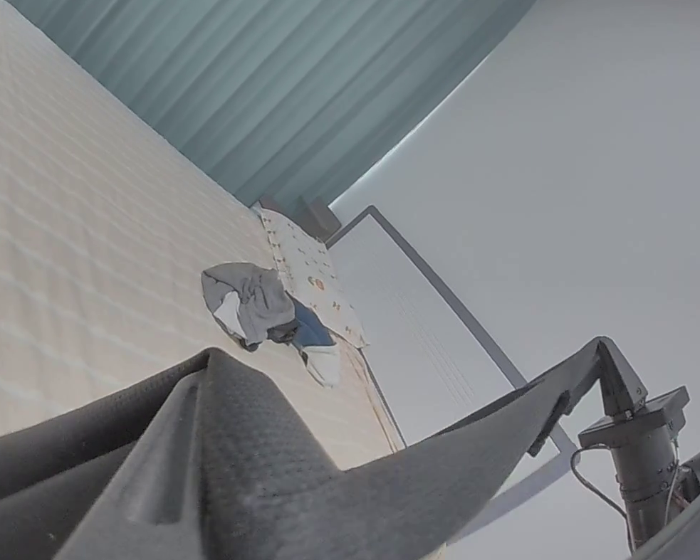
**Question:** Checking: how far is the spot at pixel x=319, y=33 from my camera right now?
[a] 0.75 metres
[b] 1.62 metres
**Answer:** [b] 1.62 metres

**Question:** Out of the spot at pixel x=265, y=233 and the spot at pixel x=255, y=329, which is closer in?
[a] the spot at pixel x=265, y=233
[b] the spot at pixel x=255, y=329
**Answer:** [b] the spot at pixel x=255, y=329

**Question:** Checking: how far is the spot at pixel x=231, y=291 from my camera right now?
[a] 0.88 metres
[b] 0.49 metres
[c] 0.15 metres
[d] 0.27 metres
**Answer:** [a] 0.88 metres

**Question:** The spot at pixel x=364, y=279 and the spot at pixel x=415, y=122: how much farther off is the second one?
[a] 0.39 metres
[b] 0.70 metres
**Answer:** [a] 0.39 metres

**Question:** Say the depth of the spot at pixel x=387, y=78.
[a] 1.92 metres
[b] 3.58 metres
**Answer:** [a] 1.92 metres

